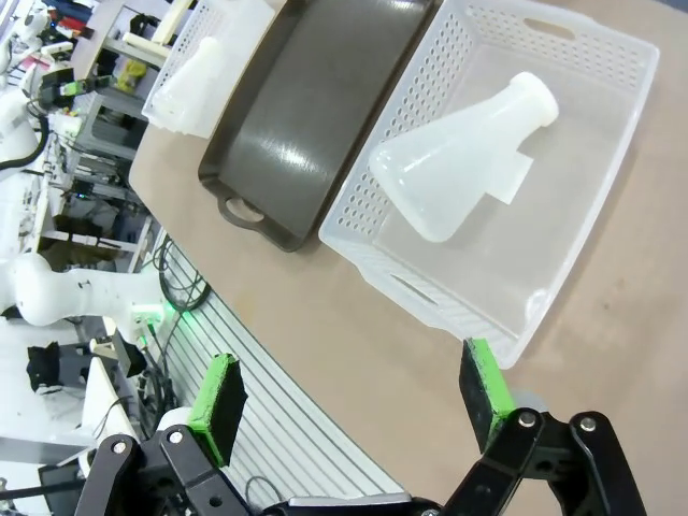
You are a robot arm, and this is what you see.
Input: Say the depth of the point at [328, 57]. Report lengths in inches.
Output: The point at [328, 57] sits about 19.5 in away.
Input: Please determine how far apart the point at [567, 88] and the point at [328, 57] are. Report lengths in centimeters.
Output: Approximately 32.6 cm.
